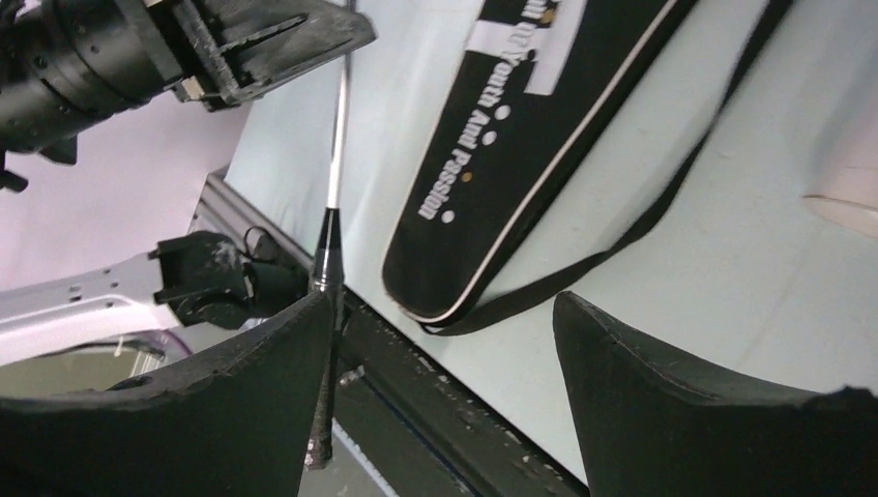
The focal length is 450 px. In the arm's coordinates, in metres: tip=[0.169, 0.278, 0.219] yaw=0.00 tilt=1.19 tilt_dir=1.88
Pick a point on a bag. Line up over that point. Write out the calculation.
Bag: pixel (522, 123)
Going straight down, the gripper lands at: (626, 320)
Gap right in the picture ≈ -0.064 m
Gap up in the picture ≈ 0.163 m
Picture right, in the arm's axes = (cos(yaw), sin(yaw)) = (cos(0.00), sin(0.00)) = (1.000, 0.000)
Picture up, in the arm's axes = (-sin(yaw), cos(yaw)) = (0.000, 1.000)
Move = gap right * picture right + gap up * picture up = -0.064 * (1.000, 0.000) + 0.163 * (0.000, 1.000) = (-0.064, 0.163) m
Target = tip + move = (0.169, 0.278) + (-0.064, 0.163) = (0.105, 0.441) m
Length of the move = sqrt((-0.064)^2 + 0.163^2) = 0.175 m
Lined up already (within 0.02 m)? 0.175 >= 0.02, so no
